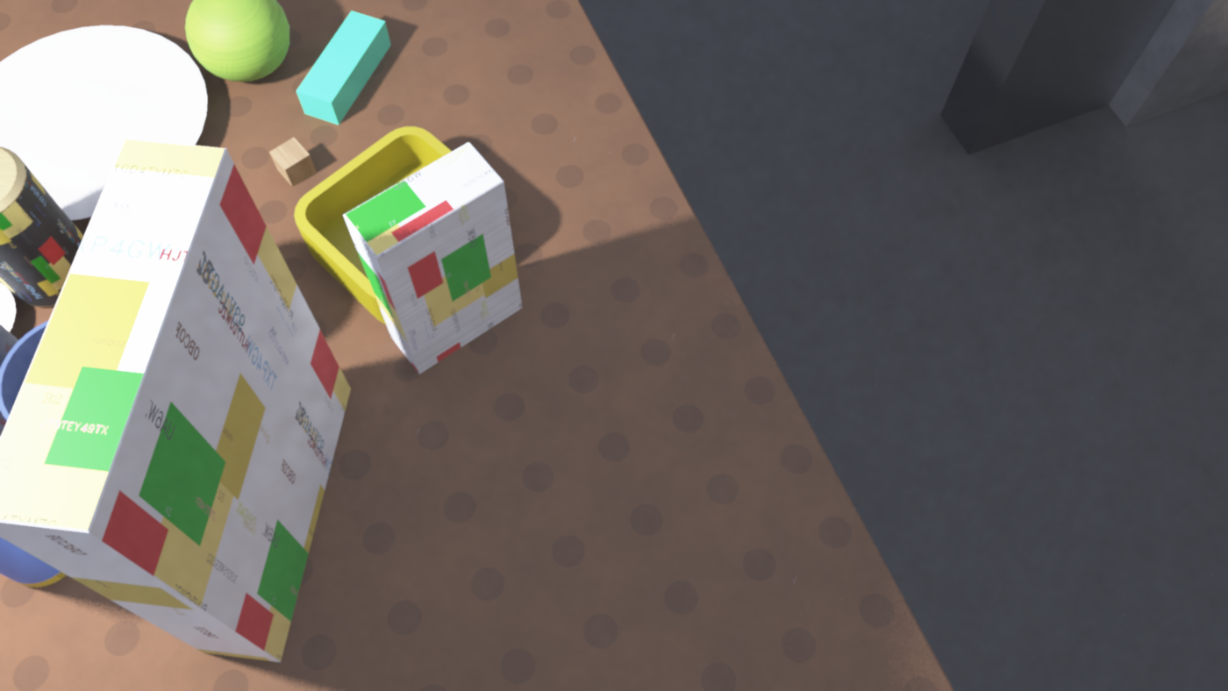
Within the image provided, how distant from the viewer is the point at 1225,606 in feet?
4.982

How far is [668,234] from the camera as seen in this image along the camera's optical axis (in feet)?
2.762

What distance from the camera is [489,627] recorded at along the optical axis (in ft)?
2.294

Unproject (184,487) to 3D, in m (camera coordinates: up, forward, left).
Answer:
(-0.070, 0.517, 0.212)

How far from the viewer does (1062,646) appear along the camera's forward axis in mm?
1491

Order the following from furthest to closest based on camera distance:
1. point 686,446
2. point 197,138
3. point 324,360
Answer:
point 197,138 → point 686,446 → point 324,360

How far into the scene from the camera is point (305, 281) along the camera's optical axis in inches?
32.29

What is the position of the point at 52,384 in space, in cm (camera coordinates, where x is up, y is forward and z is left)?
(-1.7, 46.3, 24.8)

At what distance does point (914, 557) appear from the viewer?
5.081ft

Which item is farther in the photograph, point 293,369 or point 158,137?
point 158,137

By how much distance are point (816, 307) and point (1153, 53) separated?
0.731 m

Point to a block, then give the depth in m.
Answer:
[344,67], 0.882 m

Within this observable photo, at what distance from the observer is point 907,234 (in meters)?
1.807

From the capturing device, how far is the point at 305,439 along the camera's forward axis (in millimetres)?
689

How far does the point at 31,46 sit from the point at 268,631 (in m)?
0.574

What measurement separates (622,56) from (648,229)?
1.229 meters

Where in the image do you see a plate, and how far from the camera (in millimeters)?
(95, 105), 893 millimeters

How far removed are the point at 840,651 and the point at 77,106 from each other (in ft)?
2.481

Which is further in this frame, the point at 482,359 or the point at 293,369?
the point at 482,359
